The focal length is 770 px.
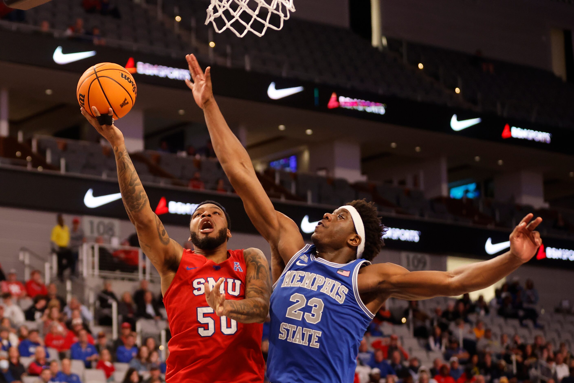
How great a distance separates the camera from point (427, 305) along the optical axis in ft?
61.0

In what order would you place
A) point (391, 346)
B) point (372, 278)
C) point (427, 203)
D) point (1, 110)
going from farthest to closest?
point (427, 203)
point (1, 110)
point (391, 346)
point (372, 278)

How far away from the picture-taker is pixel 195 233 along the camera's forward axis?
4652 mm

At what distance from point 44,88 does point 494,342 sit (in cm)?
1225

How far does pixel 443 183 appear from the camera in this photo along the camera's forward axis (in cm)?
2497

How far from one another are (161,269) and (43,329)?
25.8ft

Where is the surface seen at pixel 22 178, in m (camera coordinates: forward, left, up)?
(16.30, 5.58, 0.27)

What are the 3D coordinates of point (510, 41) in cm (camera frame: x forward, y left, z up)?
(2875, -832, 556)

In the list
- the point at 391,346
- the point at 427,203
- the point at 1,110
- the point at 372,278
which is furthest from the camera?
the point at 427,203

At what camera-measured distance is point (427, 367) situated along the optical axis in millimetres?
15047

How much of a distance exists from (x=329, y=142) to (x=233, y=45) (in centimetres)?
474

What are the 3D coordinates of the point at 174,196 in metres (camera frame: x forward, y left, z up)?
(17.81, 2.60, -0.12)

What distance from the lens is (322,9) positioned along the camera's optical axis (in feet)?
83.8

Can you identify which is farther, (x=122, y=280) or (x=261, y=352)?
(x=122, y=280)

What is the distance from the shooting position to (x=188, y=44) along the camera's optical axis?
65.4 feet

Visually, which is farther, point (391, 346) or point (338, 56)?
point (338, 56)

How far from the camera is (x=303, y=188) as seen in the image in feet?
64.6

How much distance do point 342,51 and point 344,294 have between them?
19.6 metres

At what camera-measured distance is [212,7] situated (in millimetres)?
5703

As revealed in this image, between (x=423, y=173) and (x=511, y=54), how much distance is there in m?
6.69

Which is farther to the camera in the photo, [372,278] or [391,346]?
[391,346]

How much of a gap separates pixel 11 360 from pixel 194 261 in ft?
21.6

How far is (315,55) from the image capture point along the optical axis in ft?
72.6
